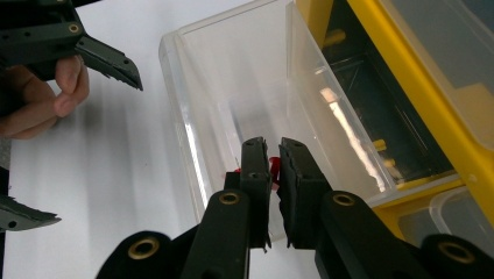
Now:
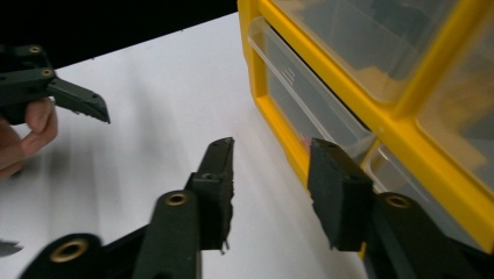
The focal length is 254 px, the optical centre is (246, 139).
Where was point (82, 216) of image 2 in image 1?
[117, 176]
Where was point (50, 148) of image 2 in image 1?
[83, 101]
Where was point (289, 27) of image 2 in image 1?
[366, 2]
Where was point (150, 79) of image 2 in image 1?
[181, 28]
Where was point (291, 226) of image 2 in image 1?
hidden
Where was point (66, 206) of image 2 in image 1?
[102, 164]
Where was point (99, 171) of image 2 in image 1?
[131, 131]
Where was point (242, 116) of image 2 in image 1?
[282, 83]
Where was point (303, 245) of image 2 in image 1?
hidden
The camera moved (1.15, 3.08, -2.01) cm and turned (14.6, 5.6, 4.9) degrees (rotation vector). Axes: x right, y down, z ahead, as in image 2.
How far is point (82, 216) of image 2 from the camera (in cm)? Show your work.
In image 1: (117, 176)
Lens distortion: small
Without the rotation = (117, 176) rotated by (-14.6, -5.6, -4.9) degrees = (79, 265)
Parallax in y = 265 - 216 = 49 px
Pixels from centre = 265 - 139 = 126 px
Depth = (focal length * move down - pixels from centre * move ahead) / parallax = (254 * 3.08 - 126 * (-2.01)) / 49 = (782.32 - (-253.26)) / 49 = 1035.58 / 49 = 21.1 cm
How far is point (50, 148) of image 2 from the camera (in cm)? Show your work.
In image 1: (83, 101)
Lens distortion: small
Without the rotation = (83, 101) rotated by (-14.6, -5.6, -4.9) degrees = (45, 182)
Parallax in y = 182 - 148 = 34 px
Pixels from centre = 182 - 139 = 43 px
Depth = (focal length * move down - pixels from centre * move ahead) / parallax = (254 * 3.08 - 43 * (-2.01)) / 34 = (782.32 - (-86.43)) / 34 = 868.75 / 34 = 25.6 cm
